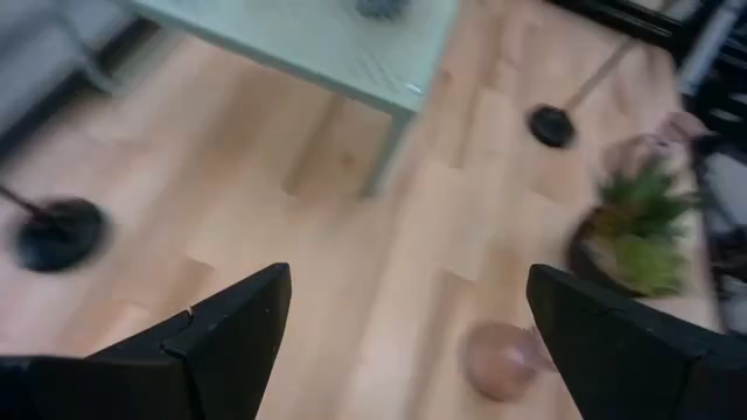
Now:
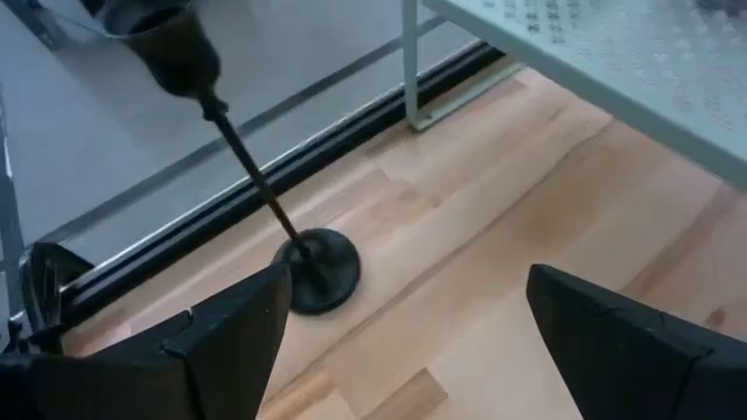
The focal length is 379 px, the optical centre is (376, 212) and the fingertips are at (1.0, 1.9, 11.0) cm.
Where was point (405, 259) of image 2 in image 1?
[141, 195]
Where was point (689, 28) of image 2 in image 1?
out of view
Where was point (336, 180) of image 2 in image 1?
[44, 150]
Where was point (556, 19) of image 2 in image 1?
out of view
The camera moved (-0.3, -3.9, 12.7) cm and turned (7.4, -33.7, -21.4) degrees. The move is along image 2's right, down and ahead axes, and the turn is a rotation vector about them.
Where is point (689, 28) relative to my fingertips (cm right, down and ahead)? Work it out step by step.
Same point in image 1: out of view, so can't triangulate
Depth by eye ≈ 18.1 cm
Right of the camera ≈ 15.1 cm
Down from the camera ≈ -8.9 cm
From the fingertips = (right, down, depth) - fingertips = (15.1, -8.9, 18.1) - (1.0, 1.9, 11.0) = (14.1, -10.8, 7.1) cm
Between the fingers? no
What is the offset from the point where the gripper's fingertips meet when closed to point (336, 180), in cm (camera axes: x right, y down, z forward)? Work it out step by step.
Same point in image 1: (44, 150)
Lens distortion: small, but the shift is too small to rely on once the turn is undone
Depth by eye ≈ 33.1 cm
Right of the camera = (x - centre x) · depth / focal length = (336 - 376) · 33.1 / 379 = -3.5 cm
Down from the camera = (y - centre y) · depth / focal length = (180 - 212) · 33.1 / 379 = -2.8 cm
From the fingertips = (right, down, depth) - fingertips = (-3.5, -2.8, 33.1) - (1.0, 1.9, 11.0) = (-4.5, -4.7, 22.1) cm
Between the fingers? no
